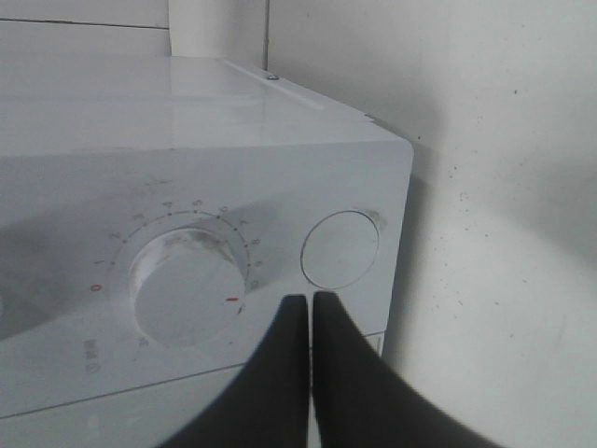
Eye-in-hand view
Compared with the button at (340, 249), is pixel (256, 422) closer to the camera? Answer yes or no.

yes

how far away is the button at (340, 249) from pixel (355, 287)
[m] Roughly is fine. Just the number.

0.02

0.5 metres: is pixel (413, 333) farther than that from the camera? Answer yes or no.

no

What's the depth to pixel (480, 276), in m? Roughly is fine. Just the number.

0.18

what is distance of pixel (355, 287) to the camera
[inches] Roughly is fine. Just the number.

8

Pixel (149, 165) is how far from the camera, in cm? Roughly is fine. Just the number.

15

